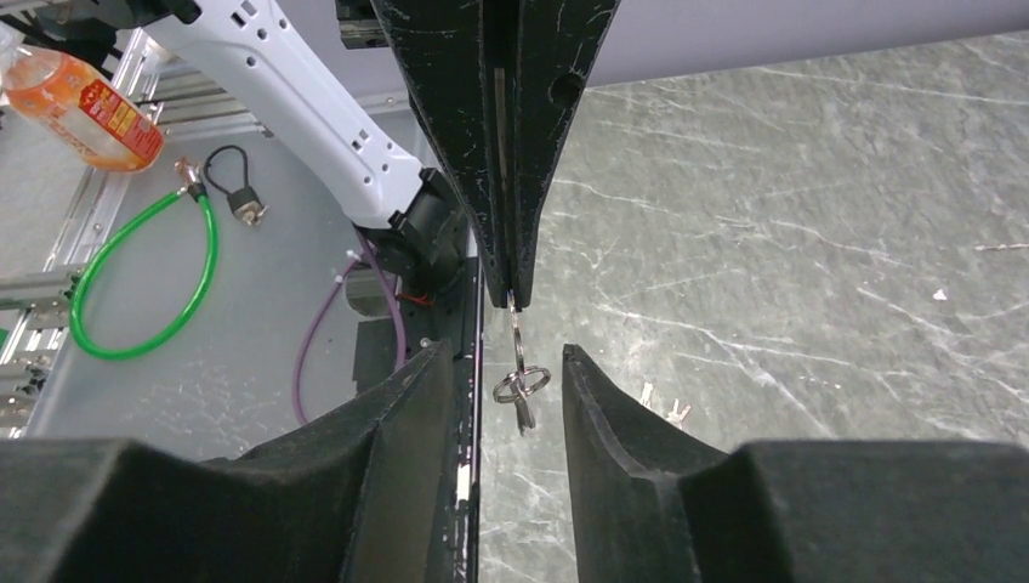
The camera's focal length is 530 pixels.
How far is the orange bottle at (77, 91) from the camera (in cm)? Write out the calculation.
Real size ~ 9.1 cm
Edge pixels: (49, 129), (94, 69)
Apparent size = sqrt((94 - 49)**2 + (129 - 69)**2) = 75 px
Depth = focal length * real size / apparent size = 530 * 9.1 / 75 = 64.3 cm
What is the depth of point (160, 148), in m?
0.74
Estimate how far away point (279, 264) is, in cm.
61.8
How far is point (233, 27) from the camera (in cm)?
31.7
